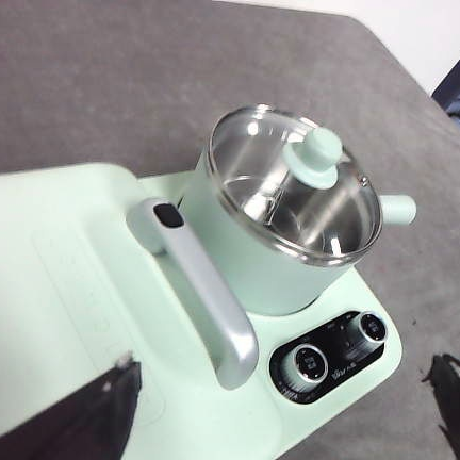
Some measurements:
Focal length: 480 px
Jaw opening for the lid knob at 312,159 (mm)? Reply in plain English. 42mm, roughly.
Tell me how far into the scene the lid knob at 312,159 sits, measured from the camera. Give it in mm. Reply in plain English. 358mm from the camera.
